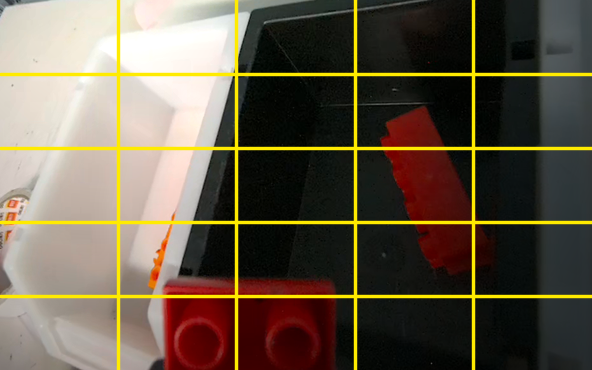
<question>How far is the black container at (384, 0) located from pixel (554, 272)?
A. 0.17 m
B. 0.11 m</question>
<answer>B</answer>
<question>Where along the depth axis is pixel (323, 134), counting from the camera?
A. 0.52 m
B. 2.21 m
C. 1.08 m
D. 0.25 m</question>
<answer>D</answer>
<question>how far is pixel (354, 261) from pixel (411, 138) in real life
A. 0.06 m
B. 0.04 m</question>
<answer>A</answer>
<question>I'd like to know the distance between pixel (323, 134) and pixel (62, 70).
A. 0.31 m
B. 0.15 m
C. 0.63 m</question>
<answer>A</answer>
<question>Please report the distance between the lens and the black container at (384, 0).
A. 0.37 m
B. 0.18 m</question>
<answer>B</answer>
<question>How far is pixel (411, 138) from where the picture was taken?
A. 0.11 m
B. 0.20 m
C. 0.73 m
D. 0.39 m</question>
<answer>B</answer>
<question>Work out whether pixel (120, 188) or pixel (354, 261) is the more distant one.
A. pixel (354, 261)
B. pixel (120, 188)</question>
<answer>B</answer>
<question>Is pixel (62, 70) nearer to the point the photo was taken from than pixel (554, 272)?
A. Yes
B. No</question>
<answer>B</answer>
